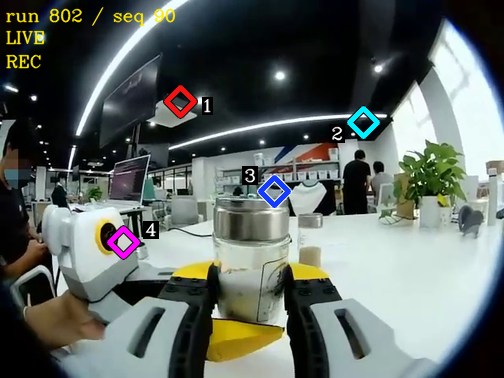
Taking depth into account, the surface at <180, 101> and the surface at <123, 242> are 326 centimetres apart.
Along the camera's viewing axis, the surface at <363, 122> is 367 centimetres out.
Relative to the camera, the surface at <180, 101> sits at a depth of 262 centimetres.
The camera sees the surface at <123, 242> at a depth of 11 centimetres.
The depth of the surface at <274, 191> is 514 centimetres.
